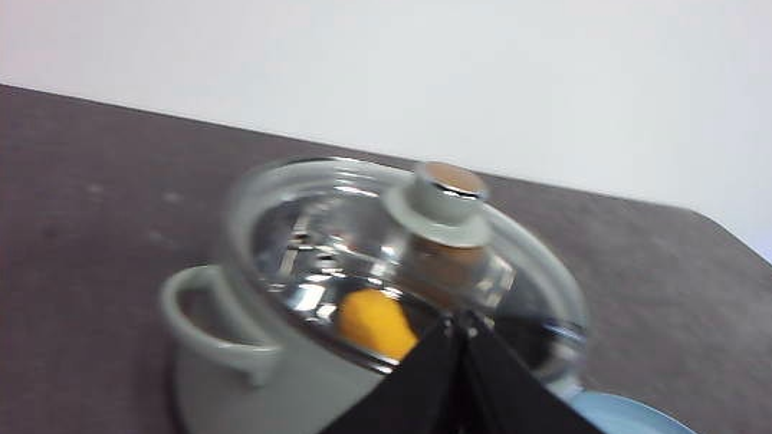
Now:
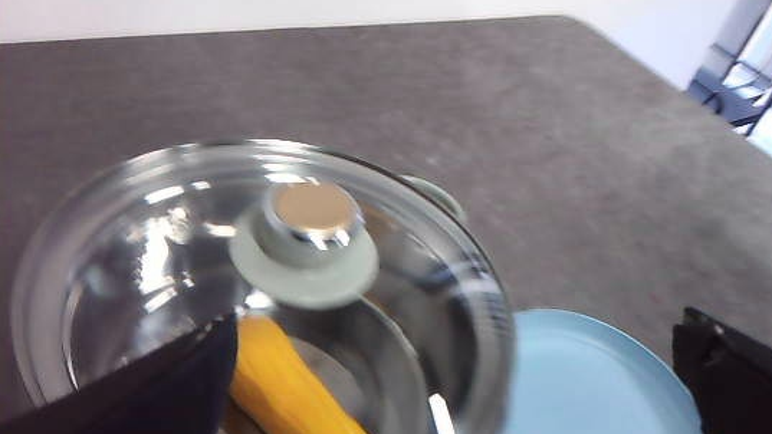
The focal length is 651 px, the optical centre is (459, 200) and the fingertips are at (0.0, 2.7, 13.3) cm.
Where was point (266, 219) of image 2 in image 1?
[415, 182]
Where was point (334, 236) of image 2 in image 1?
[464, 195]
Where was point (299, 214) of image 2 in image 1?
[442, 176]
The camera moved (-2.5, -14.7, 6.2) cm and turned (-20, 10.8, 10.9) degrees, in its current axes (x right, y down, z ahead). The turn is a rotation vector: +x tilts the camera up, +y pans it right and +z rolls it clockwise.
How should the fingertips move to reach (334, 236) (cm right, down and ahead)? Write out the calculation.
Match in image 1: (464, 195)
Lens distortion: small
With the camera's turn undone = (464, 195) rotated by (20, -10.8, -10.9) degrees = (311, -33)
Disparity in y = -33 − 236 = -269 px
Pixels from centre = -33 − 200 = -233 px
Depth = (focal length × move down − pixels from centre × move ahead) ÷ disparity = (651 × (-14.7) − (-233) × 6.2) ÷ (-269) = (-9569.7 − (-1444.6)) ÷ (-269) = -8125.1 ÷ (-269) = 30.2 cm
Right of the camera = (x − centre x) × depth ÷ focal length = (334 − 459) × 30.2 ÷ 651 = -5.8 cm
Down from the camera = (y − centre y) × depth ÷ focal length = (236 − 200) × 30.2 ÷ 651 = 1.7 cm
Offset = (right, down, depth) − fingertips = (-5.8, 1.7, 30.2) − (0.0, 2.7, 13.3) = (-5.8, -1.0, 16.9) cm
Between the fingers? no
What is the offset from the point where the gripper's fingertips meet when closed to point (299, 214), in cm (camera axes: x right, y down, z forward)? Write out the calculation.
Match in image 1: (442, 176)
Lens distortion: small
With the camera's turn undone = (442, 176) rotated by (20, -10.8, -10.9) degrees = (282, -51)
Disparity in y = -51 − 214 = -265 px
Pixels from centre = -51 − 200 = -251 px
Depth = (focal length × move down − pixels from centre × move ahead) ÷ disparity = (651 × (-14.7) − (-251) × 6.2) ÷ (-265) = (-9569.7 − (-1556.2)) ÷ (-265) = -8013.5 ÷ (-265) = 30.2 cm
Right of the camera = (x − centre x) × depth ÷ focal length = (299 − 459) × 30.2 ÷ 651 = -7.4 cm
Down from the camera = (y − centre y) × depth ÷ focal length = (214 − 200) × 30.2 ÷ 651 = 0.6 cm
Offset = (right, down, depth) − fingertips = (-7.4, 0.6, 30.2) − (0.0, 2.7, 13.3) = (-7.4, -2.1, 16.9) cm
Between the fingers? no
